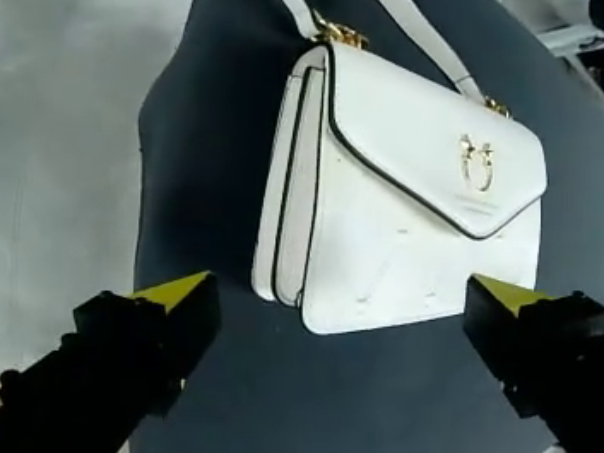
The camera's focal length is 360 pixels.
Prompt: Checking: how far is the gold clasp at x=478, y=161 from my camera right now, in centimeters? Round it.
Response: 18 centimeters.

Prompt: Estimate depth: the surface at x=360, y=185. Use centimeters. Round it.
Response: 15 centimeters.

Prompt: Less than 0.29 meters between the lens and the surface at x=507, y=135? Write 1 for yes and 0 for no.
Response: 1

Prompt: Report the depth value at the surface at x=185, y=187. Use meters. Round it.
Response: 0.18 meters.

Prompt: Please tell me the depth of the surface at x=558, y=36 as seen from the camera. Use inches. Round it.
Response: 39 inches.

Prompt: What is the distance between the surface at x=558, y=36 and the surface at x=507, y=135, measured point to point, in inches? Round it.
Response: 52 inches.

